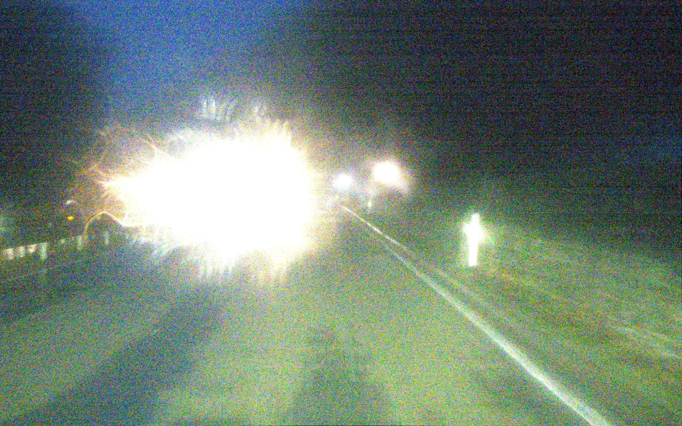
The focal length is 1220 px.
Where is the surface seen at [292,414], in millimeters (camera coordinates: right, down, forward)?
(-315, 1381, 8227)

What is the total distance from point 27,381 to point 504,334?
17.8 feet

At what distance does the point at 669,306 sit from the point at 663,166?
157 cm

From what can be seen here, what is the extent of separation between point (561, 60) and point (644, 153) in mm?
15615

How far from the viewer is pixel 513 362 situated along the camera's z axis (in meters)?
10.7

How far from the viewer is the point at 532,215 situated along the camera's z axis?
18.1 m

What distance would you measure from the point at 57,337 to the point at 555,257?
6.93 m

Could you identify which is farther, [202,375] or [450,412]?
[202,375]

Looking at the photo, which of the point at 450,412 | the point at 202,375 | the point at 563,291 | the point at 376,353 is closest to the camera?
the point at 450,412

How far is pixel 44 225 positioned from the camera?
21838 mm

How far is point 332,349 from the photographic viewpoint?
37.4 ft

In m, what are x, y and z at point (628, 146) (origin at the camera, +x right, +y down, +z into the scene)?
(4.00, -0.85, 16.79)

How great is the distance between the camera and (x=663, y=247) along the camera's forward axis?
10.9m

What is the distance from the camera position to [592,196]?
14.9 metres

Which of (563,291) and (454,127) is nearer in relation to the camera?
(563,291)

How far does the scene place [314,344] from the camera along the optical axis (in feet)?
38.3

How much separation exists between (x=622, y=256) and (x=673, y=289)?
178cm

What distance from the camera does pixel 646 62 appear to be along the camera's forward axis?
22590 millimetres

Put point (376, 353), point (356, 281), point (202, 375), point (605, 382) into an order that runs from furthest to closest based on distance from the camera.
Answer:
1. point (356, 281)
2. point (376, 353)
3. point (202, 375)
4. point (605, 382)

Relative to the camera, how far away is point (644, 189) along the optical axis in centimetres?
1201

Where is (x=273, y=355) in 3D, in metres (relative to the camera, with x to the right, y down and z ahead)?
(-0.60, 1.34, 11.21)

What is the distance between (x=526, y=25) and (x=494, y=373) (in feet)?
76.1

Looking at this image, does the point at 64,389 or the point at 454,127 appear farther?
the point at 454,127
